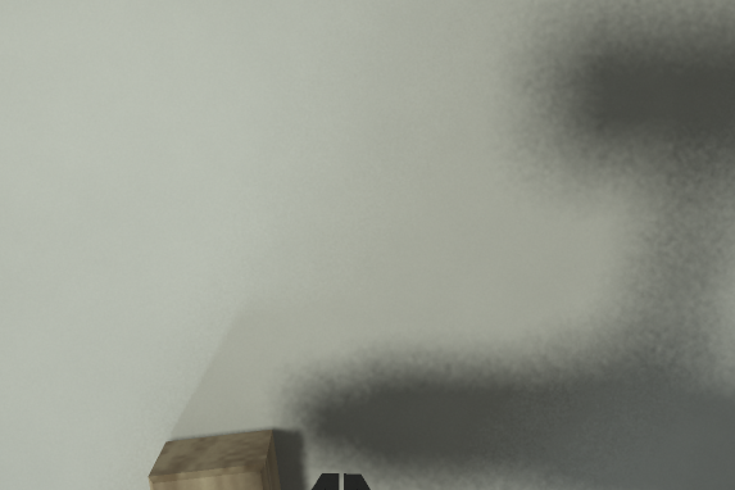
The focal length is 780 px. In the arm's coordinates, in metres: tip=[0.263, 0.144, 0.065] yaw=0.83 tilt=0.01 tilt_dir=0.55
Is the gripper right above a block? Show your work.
Block: at (218, 480)
Spot straight below the gripper: (341, 395)
Gap right in the picture ≈ -0.031 m
Gap up in the picture ≈ -0.013 m
Picture right, in the arm's axes = (cos(yaw), sin(yaw)) = (cos(0.83), sin(0.83)) = (0.675, 0.738)
Picture up, in the arm's axes = (-sin(yaw), cos(yaw)) = (-0.738, 0.675)
Move = gap right × picture right + gap up × picture up = -0.031 × (0.675, 0.738) + (-0.013) × (-0.738, 0.675) = (-0.011, -0.032) m
Goal = tip + move = (0.263, 0.144) + (-0.011, -0.032) = (0.252, 0.112) m
Distance to move = √((-0.011)² + (-0.032)²) = 0.034 m
Lined up (within 0.02 m)? 0.034 ≥ 0.02, so no
